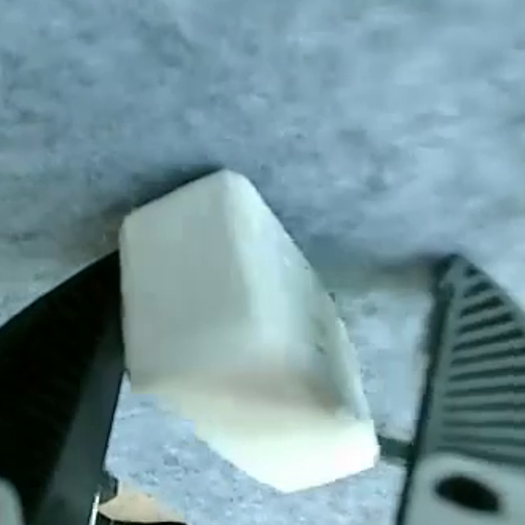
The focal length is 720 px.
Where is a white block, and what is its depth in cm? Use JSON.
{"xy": [236, 339], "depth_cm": 8.9}
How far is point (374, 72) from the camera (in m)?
0.090
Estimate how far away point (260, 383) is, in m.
0.091
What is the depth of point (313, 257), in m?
0.117
